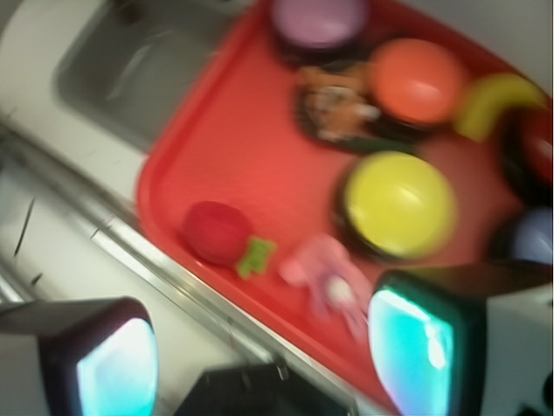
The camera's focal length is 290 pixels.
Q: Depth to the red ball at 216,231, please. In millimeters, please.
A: Estimated at 203 mm.
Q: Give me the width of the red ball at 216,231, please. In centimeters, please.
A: It's about 5.0 cm across.
